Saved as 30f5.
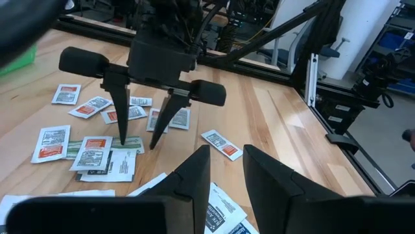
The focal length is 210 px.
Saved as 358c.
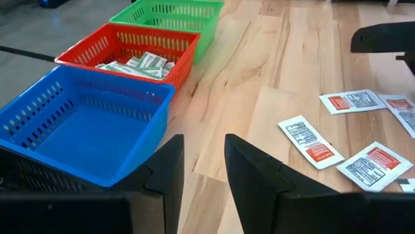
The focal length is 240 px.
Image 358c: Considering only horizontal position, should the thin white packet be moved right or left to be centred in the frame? left
